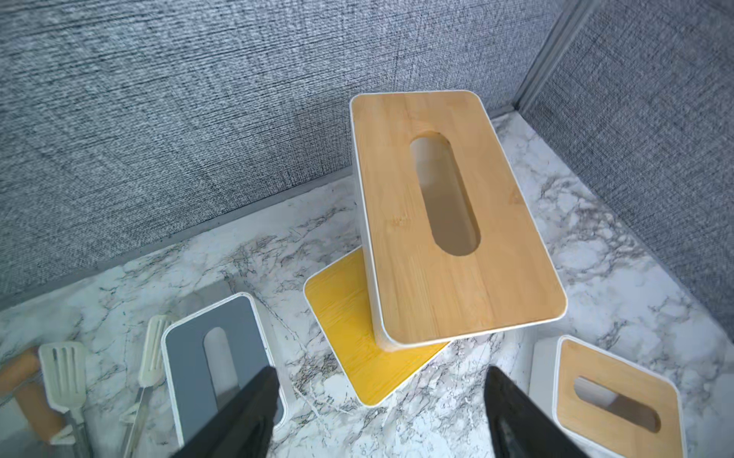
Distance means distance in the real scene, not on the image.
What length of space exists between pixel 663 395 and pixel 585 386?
0.103m

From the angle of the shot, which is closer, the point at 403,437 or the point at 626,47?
the point at 403,437

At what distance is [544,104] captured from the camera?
65.1 cm

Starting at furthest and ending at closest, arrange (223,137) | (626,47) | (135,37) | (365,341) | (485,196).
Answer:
1. (626,47)
2. (223,137)
3. (135,37)
4. (365,341)
5. (485,196)

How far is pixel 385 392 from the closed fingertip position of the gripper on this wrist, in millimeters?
147

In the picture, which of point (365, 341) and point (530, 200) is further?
point (530, 200)

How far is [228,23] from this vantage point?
298 millimetres

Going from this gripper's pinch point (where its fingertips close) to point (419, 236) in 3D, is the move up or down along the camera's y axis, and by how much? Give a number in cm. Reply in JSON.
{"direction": "up", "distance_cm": 4.9}

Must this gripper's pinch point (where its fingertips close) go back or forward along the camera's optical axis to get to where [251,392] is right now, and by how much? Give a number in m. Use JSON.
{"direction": "back", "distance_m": 0.017}

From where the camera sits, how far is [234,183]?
18.76 inches

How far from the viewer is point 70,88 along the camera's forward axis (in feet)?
0.929

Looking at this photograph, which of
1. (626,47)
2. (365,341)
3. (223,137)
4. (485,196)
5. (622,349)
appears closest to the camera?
(485,196)

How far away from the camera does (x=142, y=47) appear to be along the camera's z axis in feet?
0.920

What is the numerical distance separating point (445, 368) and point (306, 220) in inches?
13.40

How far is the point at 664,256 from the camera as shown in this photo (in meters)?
0.562

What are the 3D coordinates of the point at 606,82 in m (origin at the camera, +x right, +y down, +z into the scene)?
(0.483, -0.297, 0.534)

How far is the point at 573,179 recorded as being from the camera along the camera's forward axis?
1.937ft

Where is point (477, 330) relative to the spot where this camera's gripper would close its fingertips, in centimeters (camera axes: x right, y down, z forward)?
(6.3, 0.5, 6.2)

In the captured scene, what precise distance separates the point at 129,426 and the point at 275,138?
43.6 centimetres

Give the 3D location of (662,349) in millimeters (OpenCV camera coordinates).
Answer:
(509, 192, 451)

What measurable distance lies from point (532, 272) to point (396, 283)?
3.78 inches

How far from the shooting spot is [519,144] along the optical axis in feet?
2.038

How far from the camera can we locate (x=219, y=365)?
0.337m

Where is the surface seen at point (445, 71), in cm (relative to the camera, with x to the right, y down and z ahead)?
(14.1, -30.7, 51.5)

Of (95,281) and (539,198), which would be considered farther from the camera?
(539,198)

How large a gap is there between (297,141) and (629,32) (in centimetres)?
65.1

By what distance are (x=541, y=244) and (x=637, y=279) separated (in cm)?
51.7
